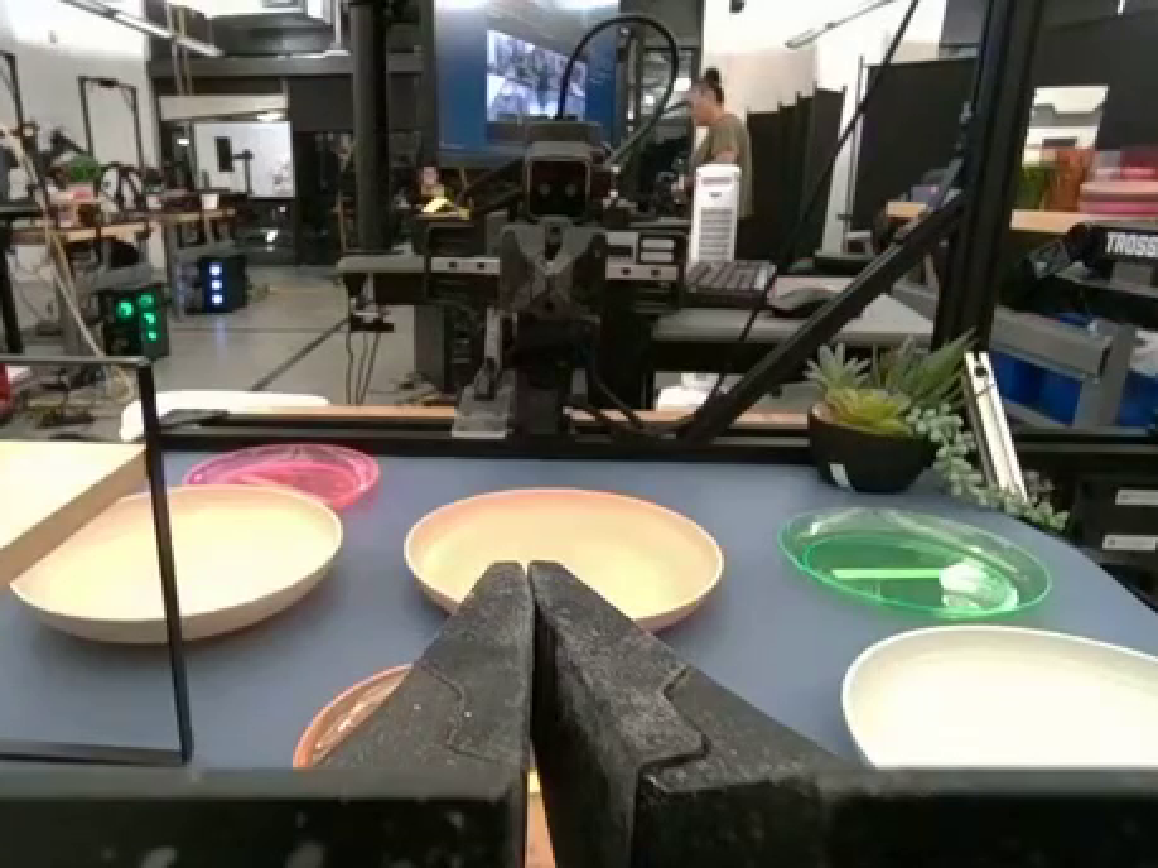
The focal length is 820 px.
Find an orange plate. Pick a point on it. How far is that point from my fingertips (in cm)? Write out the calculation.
Where the fingertips would meet: pixel (536, 606), depth ~ 11.0 cm
Orange plate: pixel (637, 551), depth ~ 54.5 cm
Ahead = object depth - fingertip depth = 54.5 - 11.0 = 43.5 cm
Right of the fingertips ~ 10.7 cm
Down from the fingertips ~ 3.9 cm
Distance = sqrt(ahead**2 + right**2 + down**2) = sqrt(43.5**2 + 10.7**2 + 3.9**2) = 45.0 cm
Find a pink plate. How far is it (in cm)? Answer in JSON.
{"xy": [329, 470], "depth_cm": 70.4}
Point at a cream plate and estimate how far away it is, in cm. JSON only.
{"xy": [256, 531], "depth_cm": 56.8}
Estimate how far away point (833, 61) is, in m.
5.03
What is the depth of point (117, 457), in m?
0.31
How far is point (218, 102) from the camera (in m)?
5.23
